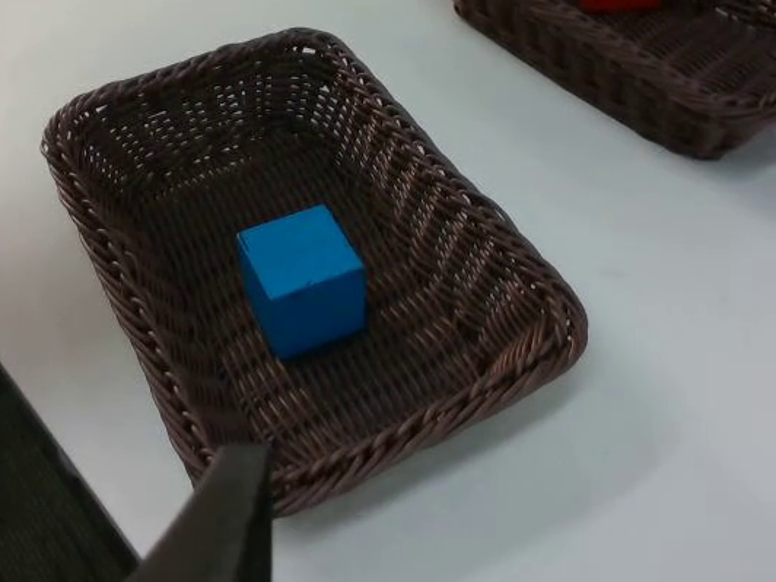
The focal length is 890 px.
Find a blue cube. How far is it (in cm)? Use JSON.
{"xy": [301, 267], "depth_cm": 42.9}
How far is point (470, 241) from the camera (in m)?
0.454
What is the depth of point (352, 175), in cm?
53.9
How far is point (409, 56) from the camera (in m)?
0.639
